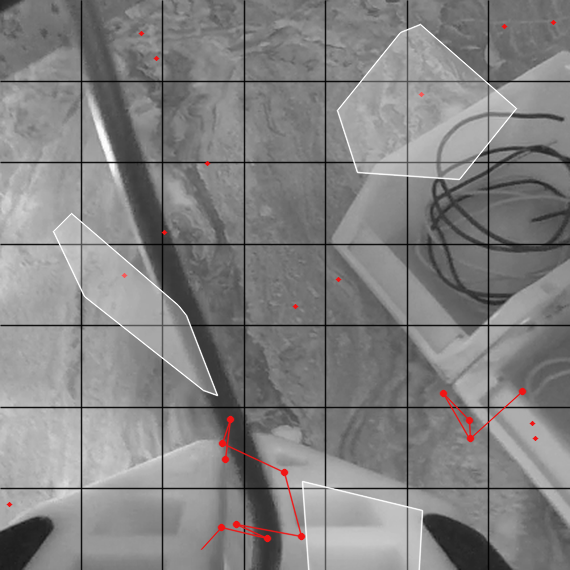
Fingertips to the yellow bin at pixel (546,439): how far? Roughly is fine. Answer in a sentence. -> The Euclidean distance from the gripper fingertips to the yellow bin at pixel (546,439) is 0.23 m.
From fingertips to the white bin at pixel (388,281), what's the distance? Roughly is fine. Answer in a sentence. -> Measured at the fingertips, my distance to the white bin at pixel (388,281) is 0.25 m.
